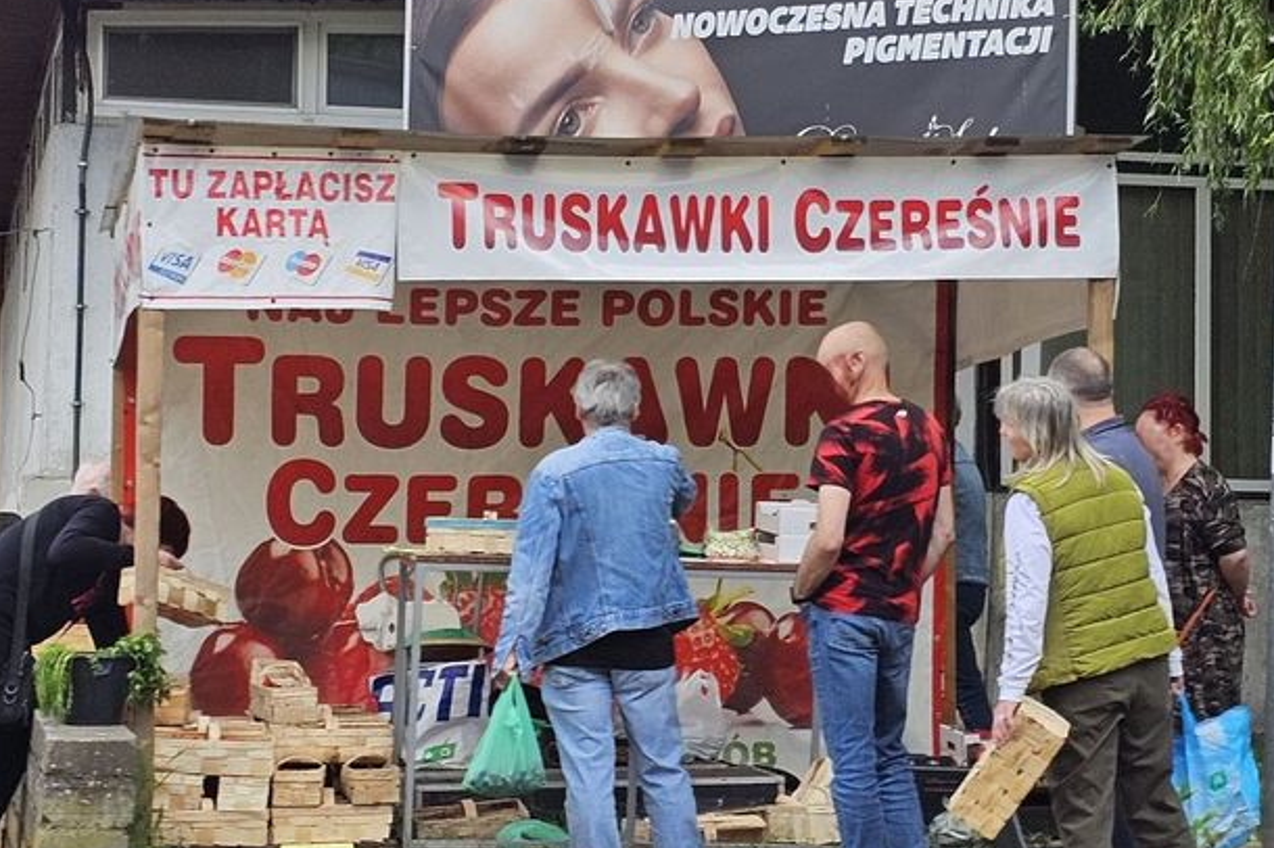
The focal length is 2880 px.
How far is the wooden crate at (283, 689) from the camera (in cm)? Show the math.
Edges: (248, 709), (328, 709)
Physical size ~ 30.1 cm
Size in the image = 328 - 248 = 80 px
Distance = focal length * physical size / size in the image = 2880 * 30.1 / 80 = 1083.6 cm
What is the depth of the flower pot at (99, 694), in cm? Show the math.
Edges: (98, 653), (98, 726)
Physical size ~ 24.0 cm
Size in the image = 726 - 653 = 73 px
Distance = focal length * physical size / size in the image = 2880 * 24.0 / 73 = 946.8 cm
